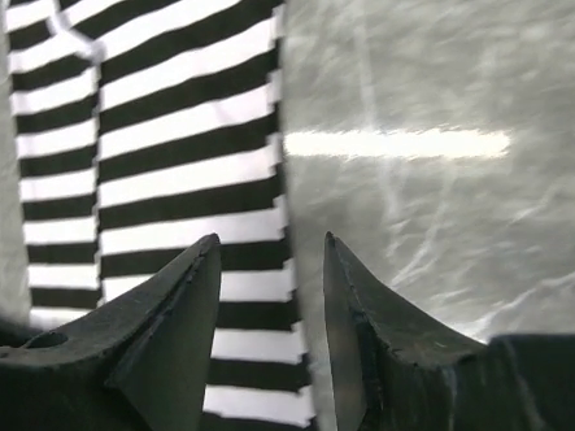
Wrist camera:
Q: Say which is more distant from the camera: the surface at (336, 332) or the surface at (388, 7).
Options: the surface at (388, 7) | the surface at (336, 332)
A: the surface at (388, 7)
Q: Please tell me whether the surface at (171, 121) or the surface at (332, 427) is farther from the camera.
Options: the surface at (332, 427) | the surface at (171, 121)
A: the surface at (171, 121)
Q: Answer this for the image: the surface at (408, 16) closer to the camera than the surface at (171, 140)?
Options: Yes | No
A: Yes
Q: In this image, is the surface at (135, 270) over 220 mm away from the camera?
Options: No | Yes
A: Yes
